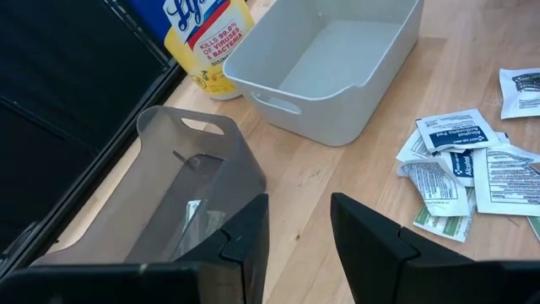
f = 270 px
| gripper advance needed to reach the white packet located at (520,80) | 5.6 in |
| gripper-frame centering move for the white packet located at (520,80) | Right 7.9 in, up 1.4 in |
